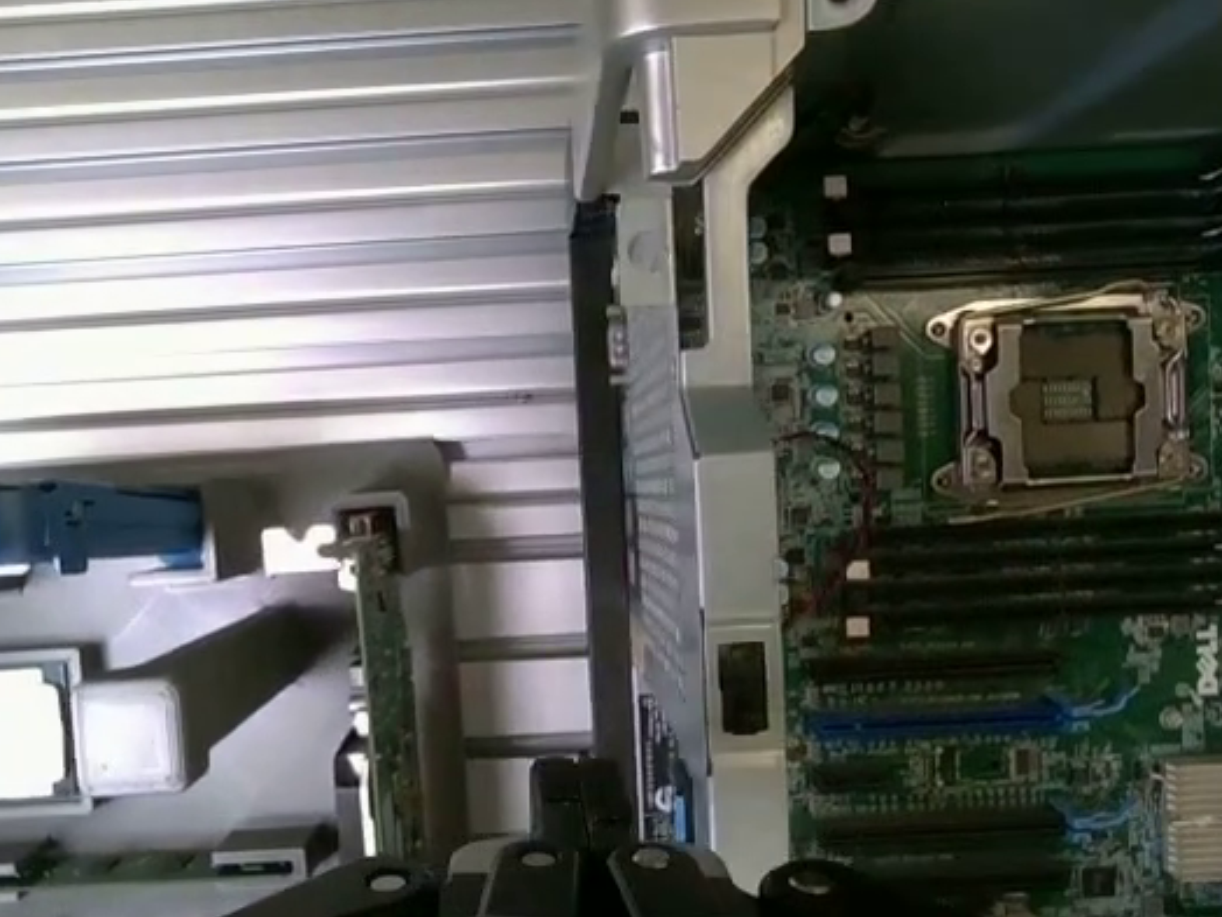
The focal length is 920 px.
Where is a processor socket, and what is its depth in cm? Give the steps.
Pixel: (1071, 381)
Opposite edges: (959, 401), (1185, 381)
Span in pixels = √((1185 − 959)² + (401 − 381)²) = 227 px
True span ≈ 8.2 cm
Distance from the camera = focal length × true span / span in pixels = 920 × 8.2 / 227 = 33.2 cm
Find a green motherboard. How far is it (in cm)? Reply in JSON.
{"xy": [1003, 346], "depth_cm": 33.0}
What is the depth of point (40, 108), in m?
0.364
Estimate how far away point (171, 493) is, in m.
0.305
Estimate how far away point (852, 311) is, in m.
0.337
